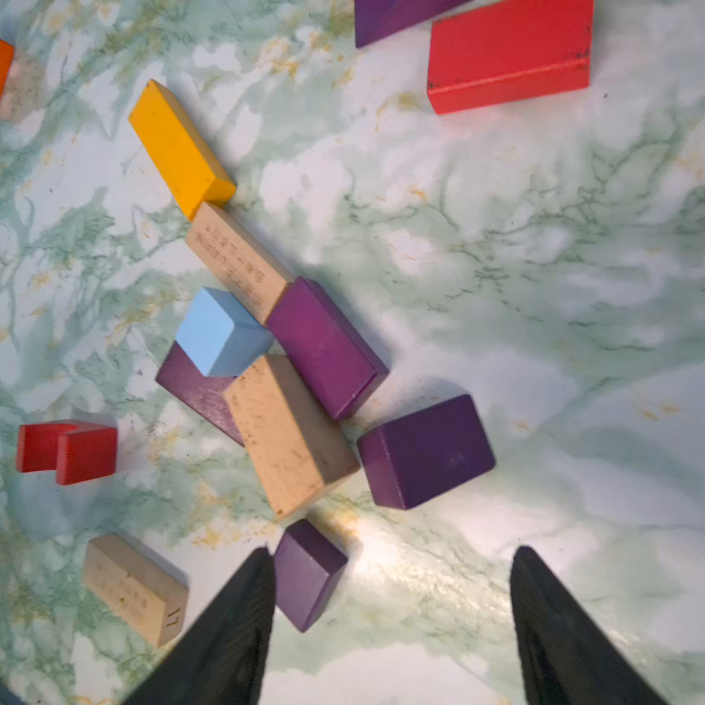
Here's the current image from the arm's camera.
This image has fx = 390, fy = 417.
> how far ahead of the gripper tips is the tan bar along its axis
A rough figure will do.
about 7 cm
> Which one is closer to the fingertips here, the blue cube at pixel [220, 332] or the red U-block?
the blue cube
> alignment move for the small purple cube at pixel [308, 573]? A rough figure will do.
left by 3 cm; down by 7 cm
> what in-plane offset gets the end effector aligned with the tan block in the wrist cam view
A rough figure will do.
left by 14 cm; down by 12 cm
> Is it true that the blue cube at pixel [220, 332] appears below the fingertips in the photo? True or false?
false
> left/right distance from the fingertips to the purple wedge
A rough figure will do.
left by 10 cm
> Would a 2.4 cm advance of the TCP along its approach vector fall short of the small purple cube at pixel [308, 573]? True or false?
true
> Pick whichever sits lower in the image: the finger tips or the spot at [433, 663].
the spot at [433, 663]
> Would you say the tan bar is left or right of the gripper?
left
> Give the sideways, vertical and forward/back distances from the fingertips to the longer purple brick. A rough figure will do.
left by 3 cm; up by 1 cm; forward by 9 cm
